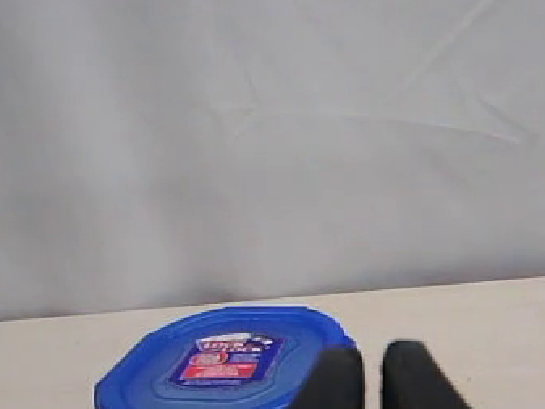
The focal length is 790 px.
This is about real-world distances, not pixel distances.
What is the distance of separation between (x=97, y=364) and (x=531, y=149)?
42.5 centimetres

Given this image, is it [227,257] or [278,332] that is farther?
[227,257]

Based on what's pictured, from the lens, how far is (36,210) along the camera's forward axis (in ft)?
2.610

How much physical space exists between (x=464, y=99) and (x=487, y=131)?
0.036 metres

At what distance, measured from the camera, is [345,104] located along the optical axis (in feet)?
2.349

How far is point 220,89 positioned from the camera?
72.8 cm

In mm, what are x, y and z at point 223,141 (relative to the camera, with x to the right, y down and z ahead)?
(-44, -58, 744)

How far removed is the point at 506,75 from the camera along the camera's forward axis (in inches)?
26.93

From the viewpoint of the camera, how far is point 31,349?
2.461 feet

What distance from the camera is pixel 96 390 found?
0.267 m

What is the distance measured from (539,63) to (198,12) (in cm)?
30.0

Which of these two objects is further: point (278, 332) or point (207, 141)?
point (207, 141)

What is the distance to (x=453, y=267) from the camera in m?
0.751

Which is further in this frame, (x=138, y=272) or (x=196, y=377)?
(x=138, y=272)

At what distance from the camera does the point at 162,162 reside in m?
0.759

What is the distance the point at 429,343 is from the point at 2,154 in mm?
437

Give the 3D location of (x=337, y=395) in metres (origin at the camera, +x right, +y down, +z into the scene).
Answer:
(0.008, 0.023, 0.097)

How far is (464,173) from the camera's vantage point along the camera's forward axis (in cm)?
72.0

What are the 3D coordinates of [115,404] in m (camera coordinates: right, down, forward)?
(-0.049, 0.063, 0.254)

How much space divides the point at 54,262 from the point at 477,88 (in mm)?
443

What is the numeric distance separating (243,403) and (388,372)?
14.7cm
